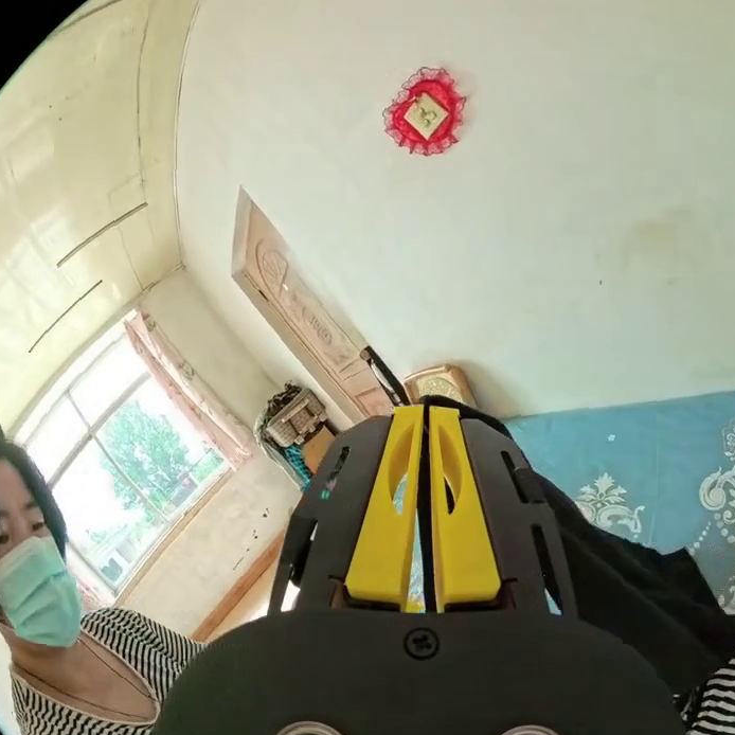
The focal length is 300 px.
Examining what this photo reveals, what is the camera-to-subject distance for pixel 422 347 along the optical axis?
1401 mm

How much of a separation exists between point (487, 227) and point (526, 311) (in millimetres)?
306

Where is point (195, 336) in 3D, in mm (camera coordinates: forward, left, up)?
(3348, 2082, 431)

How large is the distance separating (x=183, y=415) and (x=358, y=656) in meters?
3.807

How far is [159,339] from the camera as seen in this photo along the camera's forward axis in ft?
10.262

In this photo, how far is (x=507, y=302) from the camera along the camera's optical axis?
93.3 centimetres

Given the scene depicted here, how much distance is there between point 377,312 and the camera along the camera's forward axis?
4.878ft

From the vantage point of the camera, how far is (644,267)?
53.3cm

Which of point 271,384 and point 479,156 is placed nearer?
point 479,156

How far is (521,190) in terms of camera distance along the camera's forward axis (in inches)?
26.95

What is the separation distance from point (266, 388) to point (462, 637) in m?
3.730

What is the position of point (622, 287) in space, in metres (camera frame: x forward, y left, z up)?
(0.609, -0.675, 0.254)

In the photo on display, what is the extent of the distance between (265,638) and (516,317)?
1.068m

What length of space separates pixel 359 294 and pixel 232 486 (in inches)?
112.55

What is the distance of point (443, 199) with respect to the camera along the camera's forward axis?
882mm

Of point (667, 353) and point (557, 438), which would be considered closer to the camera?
point (667, 353)

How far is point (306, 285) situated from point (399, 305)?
0.855 metres

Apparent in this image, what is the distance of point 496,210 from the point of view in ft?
2.553

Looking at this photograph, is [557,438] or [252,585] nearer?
[557,438]

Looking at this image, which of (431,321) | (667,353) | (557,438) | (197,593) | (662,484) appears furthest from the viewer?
(197,593)

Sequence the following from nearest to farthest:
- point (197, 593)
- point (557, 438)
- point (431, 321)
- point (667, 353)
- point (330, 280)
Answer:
point (667, 353) → point (557, 438) → point (431, 321) → point (330, 280) → point (197, 593)

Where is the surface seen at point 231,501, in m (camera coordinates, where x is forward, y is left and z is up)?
(3.120, 1.668, -1.490)

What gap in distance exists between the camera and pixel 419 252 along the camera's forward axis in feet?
3.553
